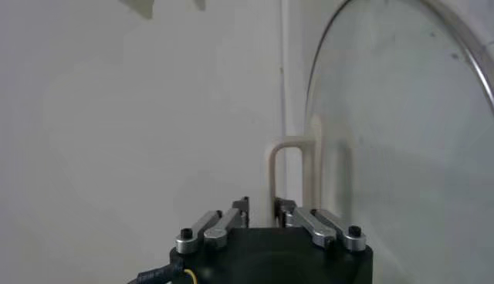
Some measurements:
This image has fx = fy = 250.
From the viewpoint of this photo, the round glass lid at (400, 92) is 13.4 centimetres away.
